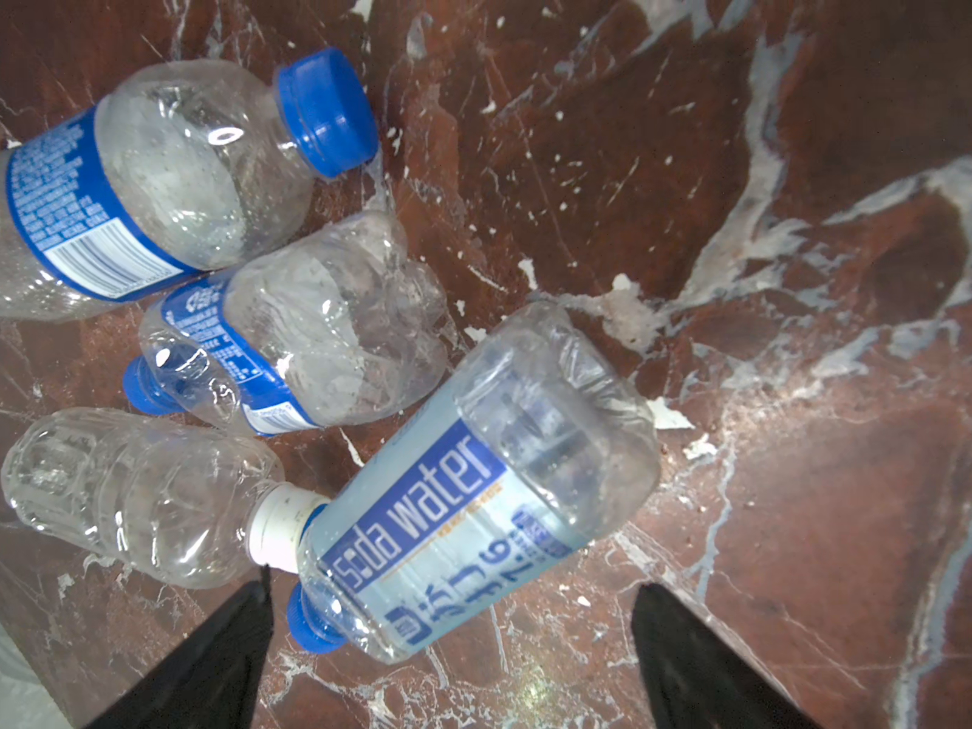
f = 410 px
If air were blown at the white cap at column 286, row 507 from the outside inward toward the photo's middle, which way would the white cap at column 286, row 507 be pushed, right or left?
A) right
B) left
A
Which way should the wrist shift in the image, right or left, to go from hovering above the white cap at column 286, row 507 to hovering above the blue-labelled bottle at column 520, row 464?
A) left
B) right
B
